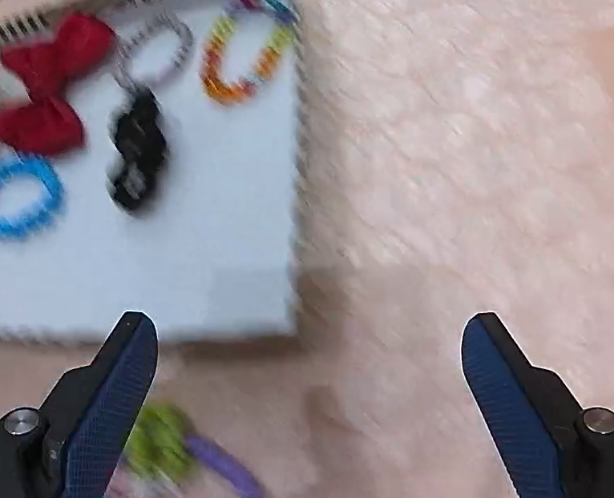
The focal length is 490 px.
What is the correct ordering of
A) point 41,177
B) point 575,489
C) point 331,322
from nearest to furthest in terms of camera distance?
1. point 575,489
2. point 331,322
3. point 41,177

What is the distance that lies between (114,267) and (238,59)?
0.447ft

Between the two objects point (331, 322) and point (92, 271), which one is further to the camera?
point (92, 271)

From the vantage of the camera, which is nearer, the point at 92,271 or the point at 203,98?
the point at 92,271

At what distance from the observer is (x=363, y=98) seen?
24.5cm

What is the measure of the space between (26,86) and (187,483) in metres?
0.255

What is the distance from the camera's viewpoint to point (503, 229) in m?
0.206

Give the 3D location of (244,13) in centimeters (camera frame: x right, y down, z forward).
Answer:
(-4.0, -14.6, 28.2)

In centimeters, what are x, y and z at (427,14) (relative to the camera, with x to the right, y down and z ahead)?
(7.3, -13.8, 26.4)

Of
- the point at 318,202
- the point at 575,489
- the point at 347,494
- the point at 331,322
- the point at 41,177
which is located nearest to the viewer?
the point at 575,489

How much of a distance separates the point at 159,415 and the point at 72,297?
79mm

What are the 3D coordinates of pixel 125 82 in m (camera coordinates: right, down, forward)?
(-0.110, -0.099, 0.272)

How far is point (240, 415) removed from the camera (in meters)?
0.192

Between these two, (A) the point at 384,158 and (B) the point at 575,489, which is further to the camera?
(A) the point at 384,158

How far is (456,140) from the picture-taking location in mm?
227

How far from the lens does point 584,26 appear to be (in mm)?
244

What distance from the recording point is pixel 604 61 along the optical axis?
232 millimetres

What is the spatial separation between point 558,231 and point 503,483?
0.363 ft

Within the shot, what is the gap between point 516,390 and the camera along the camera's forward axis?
0.082m

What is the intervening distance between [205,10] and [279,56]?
2.88 inches

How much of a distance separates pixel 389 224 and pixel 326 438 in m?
0.095

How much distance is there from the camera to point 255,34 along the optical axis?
0.273 meters

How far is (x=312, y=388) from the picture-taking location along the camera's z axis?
19.2cm
